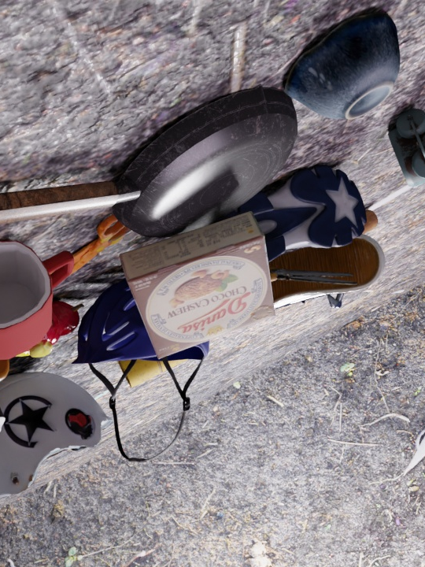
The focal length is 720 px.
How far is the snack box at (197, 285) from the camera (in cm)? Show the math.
Edges: (136, 305), (268, 262)
Real size across the view ≈ 14.8 cm
Size in the image = √((268 - 136)² + (305 - 262)²) = 139 px
Distance = focal length · real size / size in the image = 720 · 14.8 / 139 = 76.7 cm
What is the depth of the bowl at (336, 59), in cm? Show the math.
Edges: (291, 98), (392, 19)
Real size across the view ≈ 11.3 cm
Size in the image = √((392 - 291)² + (98 - 19)²) = 128 px
Distance = focal length · real size / size in the image = 720 · 11.3 / 128 = 63.6 cm
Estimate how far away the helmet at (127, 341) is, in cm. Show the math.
Edges: (77, 332), (186, 415)
Real size across the view ≈ 17.5 cm
Size in the image = √((186 - 77)² + (415 - 332)²) = 137 px
Distance = focal length · real size / size in the image = 720 · 17.5 / 137 = 92.0 cm
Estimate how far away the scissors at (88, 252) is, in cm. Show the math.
Edges: (69, 273), (123, 225)
Real size across the view ≈ 7.7 cm
Size in the image = √((123 - 69)² + (273 - 225)²) = 72 px
Distance = focal length · real size / size in the image = 720 · 7.7 / 72 = 77.0 cm
